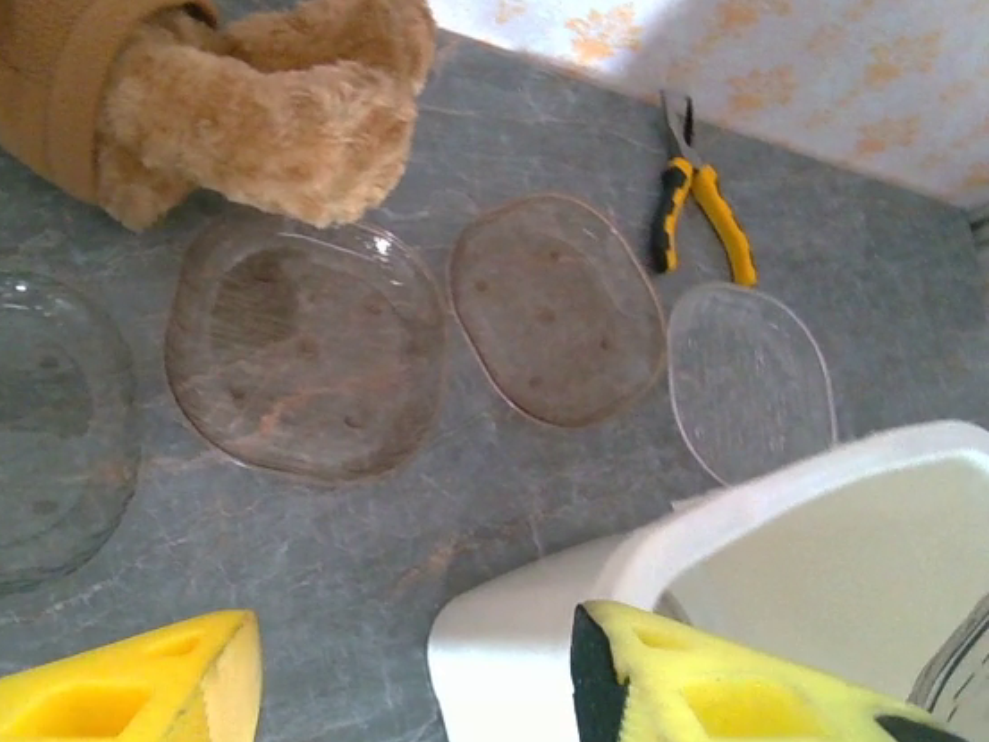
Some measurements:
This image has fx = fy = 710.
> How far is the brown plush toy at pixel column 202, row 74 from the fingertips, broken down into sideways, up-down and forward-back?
Shift 0.085 m left, 0.061 m up and 0.227 m forward.
